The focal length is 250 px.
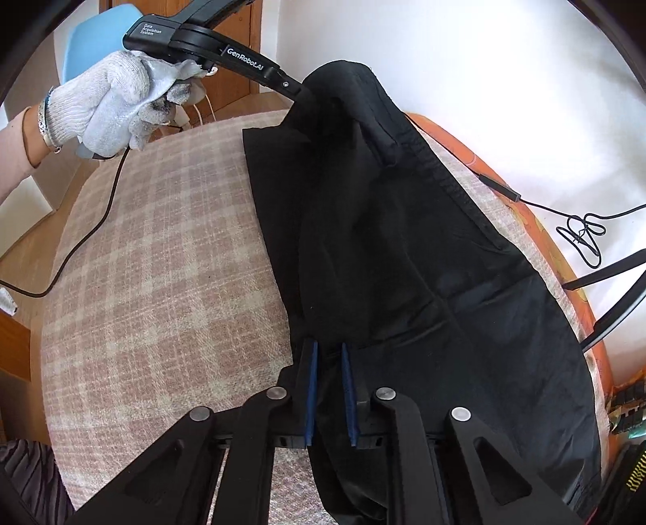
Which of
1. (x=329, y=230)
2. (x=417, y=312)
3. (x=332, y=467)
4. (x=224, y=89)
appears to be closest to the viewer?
(x=332, y=467)

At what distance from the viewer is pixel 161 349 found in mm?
135

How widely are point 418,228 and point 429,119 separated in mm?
393

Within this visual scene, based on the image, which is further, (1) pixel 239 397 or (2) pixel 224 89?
(2) pixel 224 89

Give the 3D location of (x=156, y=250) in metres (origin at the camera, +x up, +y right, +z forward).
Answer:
(0.024, -0.140, 0.172)

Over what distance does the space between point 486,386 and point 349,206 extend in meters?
0.170

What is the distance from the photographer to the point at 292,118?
236 mm

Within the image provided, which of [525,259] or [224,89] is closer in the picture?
[525,259]

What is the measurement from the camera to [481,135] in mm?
326

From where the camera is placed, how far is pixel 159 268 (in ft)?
0.538

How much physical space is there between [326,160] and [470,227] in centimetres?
15.2

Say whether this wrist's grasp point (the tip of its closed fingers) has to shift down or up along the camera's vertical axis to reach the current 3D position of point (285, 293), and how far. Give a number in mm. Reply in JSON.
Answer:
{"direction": "up", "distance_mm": 28}

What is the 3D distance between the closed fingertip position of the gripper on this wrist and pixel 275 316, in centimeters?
4.6

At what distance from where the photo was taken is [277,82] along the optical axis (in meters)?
0.162

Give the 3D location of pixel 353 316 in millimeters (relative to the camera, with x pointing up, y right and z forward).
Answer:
(-22, 17, 153)

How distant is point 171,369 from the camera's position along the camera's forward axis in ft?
0.426

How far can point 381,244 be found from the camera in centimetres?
18.3

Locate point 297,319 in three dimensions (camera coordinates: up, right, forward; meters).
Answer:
(-0.024, -0.018, 0.152)

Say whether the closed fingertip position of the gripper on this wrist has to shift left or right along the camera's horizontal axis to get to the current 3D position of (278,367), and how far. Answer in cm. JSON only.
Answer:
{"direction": "left", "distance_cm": 2.9}

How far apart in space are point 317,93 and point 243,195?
0.421ft

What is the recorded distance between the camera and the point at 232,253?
17.7 cm

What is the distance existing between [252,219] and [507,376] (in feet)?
0.774

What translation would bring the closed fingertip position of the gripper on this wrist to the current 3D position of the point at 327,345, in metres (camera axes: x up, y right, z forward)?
(-0.001, -0.001, 0.011)

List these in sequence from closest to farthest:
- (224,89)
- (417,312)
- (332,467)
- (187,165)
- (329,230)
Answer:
1. (332,467)
2. (417,312)
3. (329,230)
4. (187,165)
5. (224,89)

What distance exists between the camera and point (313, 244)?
0.173 meters

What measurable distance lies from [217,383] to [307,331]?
64mm

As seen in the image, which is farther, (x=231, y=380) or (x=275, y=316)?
(x=275, y=316)
